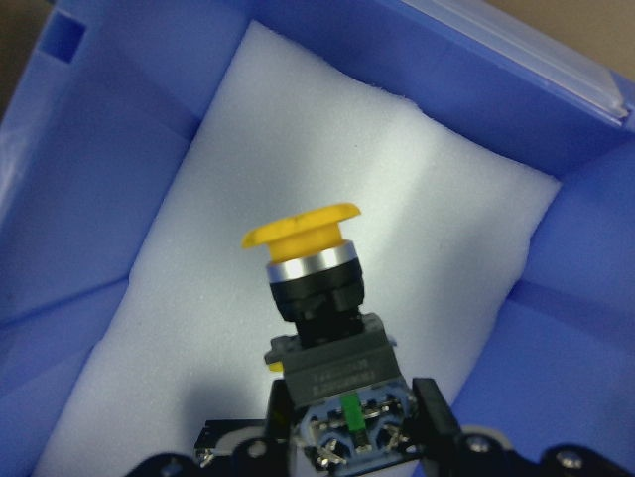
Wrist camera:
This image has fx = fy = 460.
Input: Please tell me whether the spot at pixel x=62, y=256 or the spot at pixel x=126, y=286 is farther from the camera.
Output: the spot at pixel x=126, y=286
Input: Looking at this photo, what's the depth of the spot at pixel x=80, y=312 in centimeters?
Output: about 19.3 cm
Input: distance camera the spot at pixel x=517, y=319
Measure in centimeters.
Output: about 22.7 cm
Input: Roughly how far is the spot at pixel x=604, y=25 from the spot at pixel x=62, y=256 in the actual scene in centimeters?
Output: about 29.0 cm
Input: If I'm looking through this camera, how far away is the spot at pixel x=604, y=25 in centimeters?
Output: about 25.1 cm
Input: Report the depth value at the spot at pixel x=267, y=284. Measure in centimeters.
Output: about 23.7 cm
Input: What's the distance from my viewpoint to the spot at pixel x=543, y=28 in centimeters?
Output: about 25.1 cm
